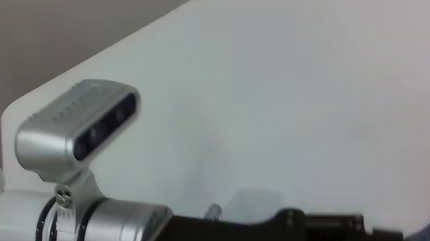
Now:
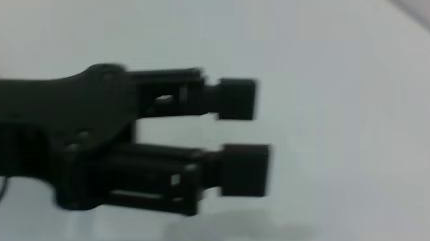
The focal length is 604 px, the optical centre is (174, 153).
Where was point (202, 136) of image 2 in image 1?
[349, 92]
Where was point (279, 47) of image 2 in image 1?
[397, 0]
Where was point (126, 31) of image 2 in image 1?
[272, 29]
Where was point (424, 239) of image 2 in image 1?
out of view
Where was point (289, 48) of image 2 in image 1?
out of view
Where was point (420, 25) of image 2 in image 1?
out of view
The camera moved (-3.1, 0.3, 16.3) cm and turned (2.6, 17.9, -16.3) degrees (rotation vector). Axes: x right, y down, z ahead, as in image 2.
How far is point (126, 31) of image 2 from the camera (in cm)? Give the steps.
Match in image 1: (272, 29)
Lens distortion: small
Without the rotation = (272, 29) rotated by (-2.6, -17.9, 16.3) degrees = (111, 63)
Shift in y = 63 - 31 = 32 px
Pixels from centre = 63 - 153 = -90 px
Depth = (focal length × move down - pixels from centre × move ahead) / shift = (604 × 0.3 - (-90) × 16.3) / 32 = (181.2 - (-1467)) / 32 = 1648.2 / 32 = 51.5 cm
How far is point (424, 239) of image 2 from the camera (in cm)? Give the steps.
Match in image 1: out of view, so can't triangulate
Depth by eye ≈ 34.3 cm
